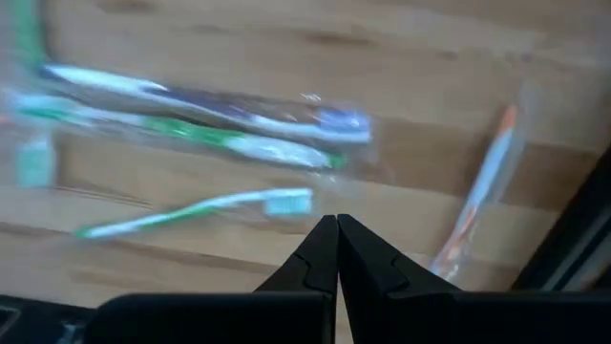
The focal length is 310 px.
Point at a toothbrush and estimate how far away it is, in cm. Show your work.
Pixel: (270, 149)
Endpoints: (15, 101), (345, 163)
Size in pixels = sqrt((345 - 15)^2 + (163 - 101)^2) = 336 px
Real size: about 20.1 cm
Distance from the camera = focal length * real size / size in pixels = 310 * 20.1 / 336 = 18.5 cm
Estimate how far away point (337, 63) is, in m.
0.166
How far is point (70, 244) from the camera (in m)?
0.246
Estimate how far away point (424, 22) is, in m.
0.153
